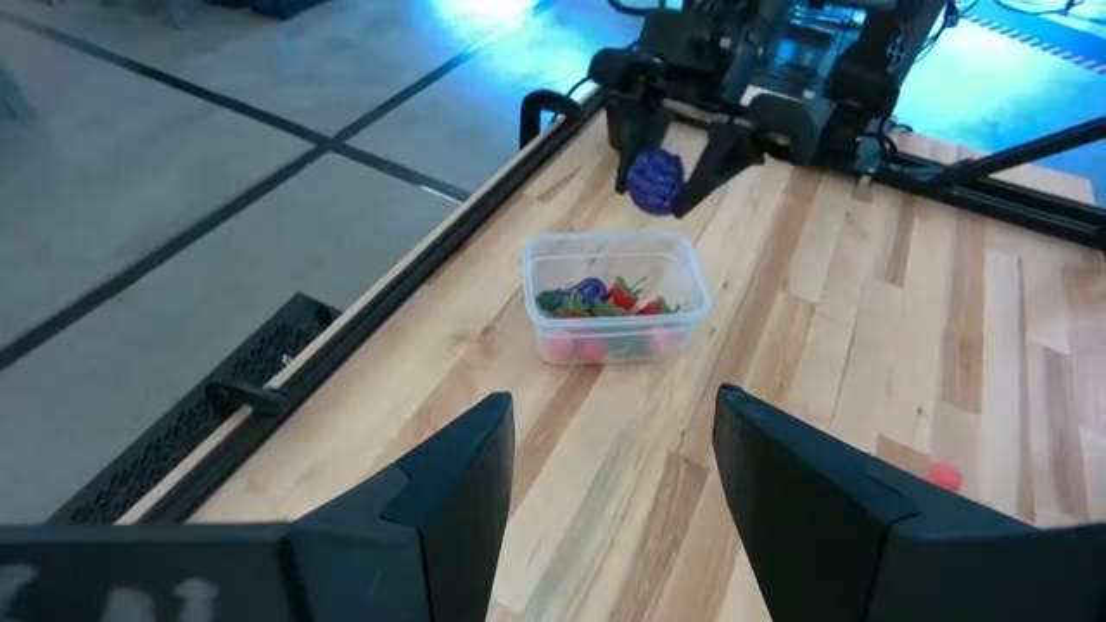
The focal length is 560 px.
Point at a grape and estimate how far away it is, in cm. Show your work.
Location: (654, 178)
Edge pixels: (642, 210), (667, 151)
Span in pixels = √((667 − 642)² + (210 − 151)²) = 64 px
Actual span ≈ 5.3 cm
Distance from the camera = focal length × actual span ÷ span in pixels = 560 × 5.3 ÷ 64 = 46.4 cm
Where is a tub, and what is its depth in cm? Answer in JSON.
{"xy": [616, 296], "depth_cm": 59.8}
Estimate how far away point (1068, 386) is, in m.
0.590
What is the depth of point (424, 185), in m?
2.135
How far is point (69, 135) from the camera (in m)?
2.225
